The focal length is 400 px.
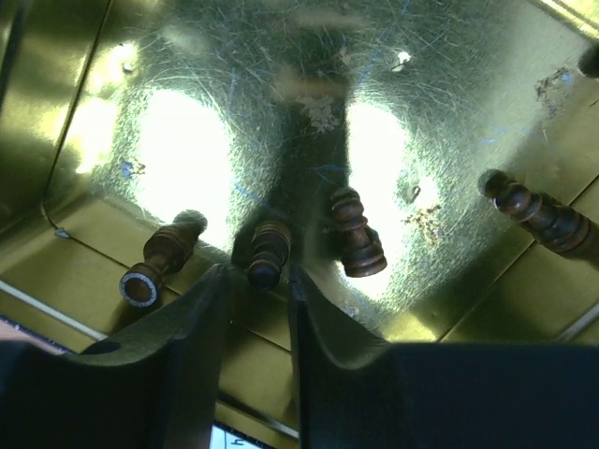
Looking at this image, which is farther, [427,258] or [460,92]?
[427,258]

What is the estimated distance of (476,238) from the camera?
15.5 cm

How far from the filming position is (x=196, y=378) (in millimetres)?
85

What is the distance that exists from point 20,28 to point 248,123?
0.230 ft

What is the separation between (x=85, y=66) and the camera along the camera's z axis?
0.431 feet

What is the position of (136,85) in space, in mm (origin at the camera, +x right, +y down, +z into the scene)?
(-57, -48, 136)

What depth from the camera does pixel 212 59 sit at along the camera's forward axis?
132 mm

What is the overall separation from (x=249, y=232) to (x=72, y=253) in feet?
0.23

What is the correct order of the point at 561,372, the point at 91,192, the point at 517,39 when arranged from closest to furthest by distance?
the point at 561,372
the point at 517,39
the point at 91,192

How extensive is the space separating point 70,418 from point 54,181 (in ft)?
0.44

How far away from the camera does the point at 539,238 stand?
0.463ft

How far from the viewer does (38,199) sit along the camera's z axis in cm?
14.6

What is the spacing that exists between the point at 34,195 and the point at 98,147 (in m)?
0.03

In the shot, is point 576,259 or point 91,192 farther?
point 91,192

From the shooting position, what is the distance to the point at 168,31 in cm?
12.9

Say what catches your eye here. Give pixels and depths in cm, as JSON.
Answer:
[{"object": "gold tin", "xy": [21, 112], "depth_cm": 10.8}]

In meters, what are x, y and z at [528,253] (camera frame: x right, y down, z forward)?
(0.084, 0.011, 0.153)

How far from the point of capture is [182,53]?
0.13 metres
